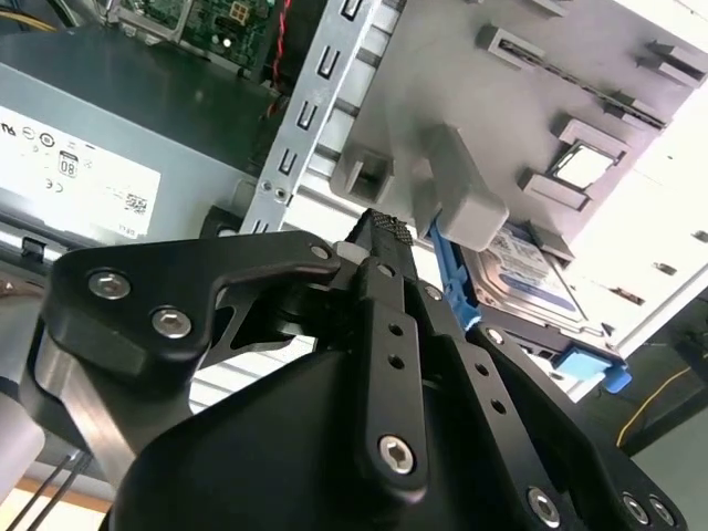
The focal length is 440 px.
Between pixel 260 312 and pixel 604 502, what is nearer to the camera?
pixel 604 502

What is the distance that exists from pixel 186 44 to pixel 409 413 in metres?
0.313

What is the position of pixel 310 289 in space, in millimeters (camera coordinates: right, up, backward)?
(-10, -6, -106)

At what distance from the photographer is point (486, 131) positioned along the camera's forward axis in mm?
340

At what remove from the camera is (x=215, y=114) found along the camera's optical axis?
0.243m

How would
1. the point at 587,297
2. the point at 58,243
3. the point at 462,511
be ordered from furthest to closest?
1. the point at 587,297
2. the point at 58,243
3. the point at 462,511

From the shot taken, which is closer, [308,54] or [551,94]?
[308,54]

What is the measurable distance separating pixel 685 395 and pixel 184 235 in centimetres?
201.9

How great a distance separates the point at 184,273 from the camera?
0.271ft

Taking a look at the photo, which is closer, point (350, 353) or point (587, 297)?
point (350, 353)

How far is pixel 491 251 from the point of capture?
1.006ft

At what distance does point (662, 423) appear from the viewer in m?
1.709

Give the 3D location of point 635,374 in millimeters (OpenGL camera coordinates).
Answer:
(1040, -407, -1593)

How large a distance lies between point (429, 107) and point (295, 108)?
186 mm

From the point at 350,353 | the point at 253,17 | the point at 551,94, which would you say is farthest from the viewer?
the point at 551,94

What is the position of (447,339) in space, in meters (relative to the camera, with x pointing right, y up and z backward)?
(0.022, -0.018, -0.102)

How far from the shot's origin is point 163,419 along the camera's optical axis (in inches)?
2.65

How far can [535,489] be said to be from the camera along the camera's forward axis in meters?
0.067

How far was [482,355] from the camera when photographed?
3.93 inches

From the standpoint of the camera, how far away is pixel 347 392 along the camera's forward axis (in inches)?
3.17

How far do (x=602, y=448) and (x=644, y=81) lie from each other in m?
0.325

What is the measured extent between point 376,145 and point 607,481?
305 millimetres

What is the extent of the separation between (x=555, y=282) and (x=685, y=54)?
0.171m
